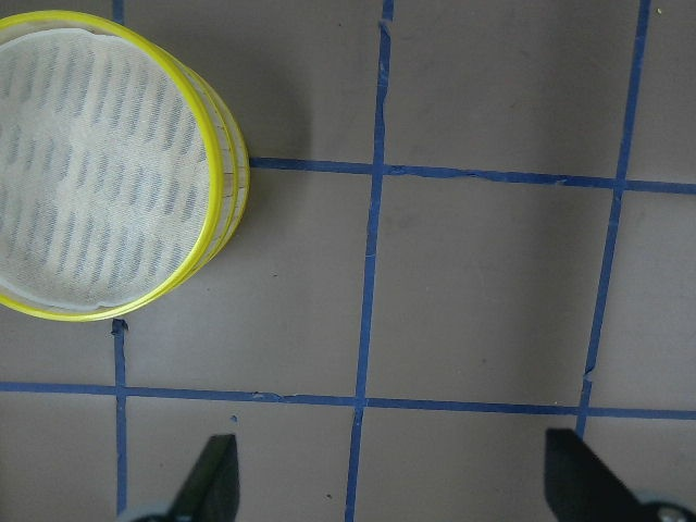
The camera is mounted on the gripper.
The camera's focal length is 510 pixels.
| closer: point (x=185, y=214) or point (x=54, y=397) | point (x=185, y=214) |
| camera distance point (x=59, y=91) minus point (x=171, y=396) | -0.139 m |
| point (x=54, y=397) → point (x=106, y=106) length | 0.308 m |
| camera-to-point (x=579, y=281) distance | 0.501 m |
